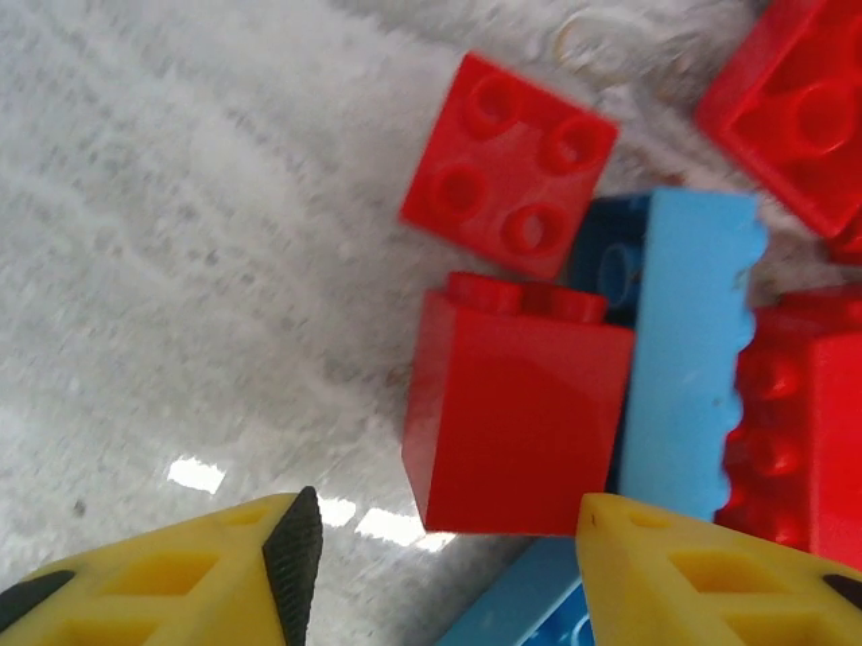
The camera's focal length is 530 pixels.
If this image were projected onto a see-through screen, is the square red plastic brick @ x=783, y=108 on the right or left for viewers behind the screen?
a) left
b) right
a) left

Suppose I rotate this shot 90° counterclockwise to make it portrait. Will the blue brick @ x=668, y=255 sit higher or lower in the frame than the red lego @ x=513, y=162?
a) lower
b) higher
b) higher

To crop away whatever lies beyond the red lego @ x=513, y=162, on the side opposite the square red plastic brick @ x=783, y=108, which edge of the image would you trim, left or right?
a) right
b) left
b) left

